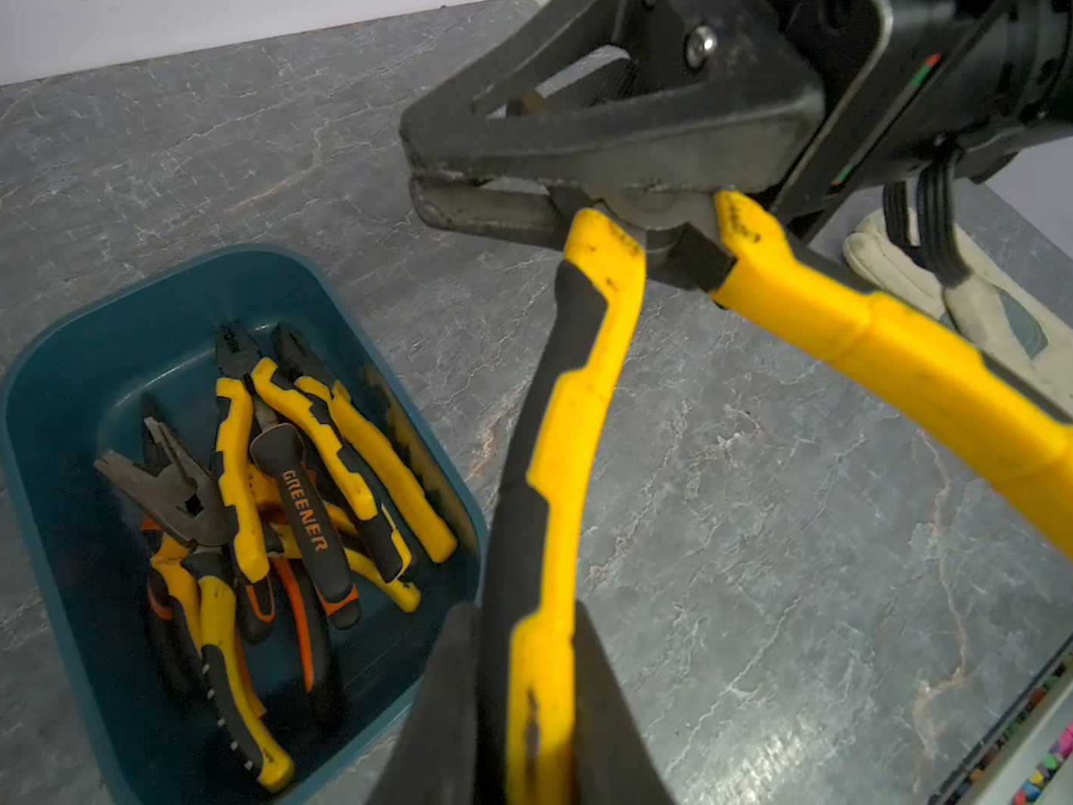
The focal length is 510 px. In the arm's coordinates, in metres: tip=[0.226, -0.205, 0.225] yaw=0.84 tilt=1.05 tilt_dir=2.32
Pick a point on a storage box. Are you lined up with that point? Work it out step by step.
Storage box: pixel (40, 444)
Going straight down, the gripper lands at: (504, 631)
Error right in the image ≈ -0.205 m
Error up in the image ≈ 0.088 m
Image right, in the arm's axes = (cos(yaw), sin(yaw)) = (cos(0.84), sin(0.84)) = (0.667, 0.745)
Image up, in the arm's axes = (-sin(yaw), cos(yaw)) = (-0.745, 0.667)
Move = error right · image right + error up · image up = -0.205 · (0.667, 0.745) + 0.088 · (-0.745, 0.667) = (-0.202, -0.094) m
Target = tip + move = (0.226, -0.205) + (-0.202, -0.094) = (0.024, -0.299) m
Distance to move = √((-0.202)² + (-0.094)²) = 0.223 m
Lined up (within 0.02 m)? 0.223 ≥ 0.02, so no
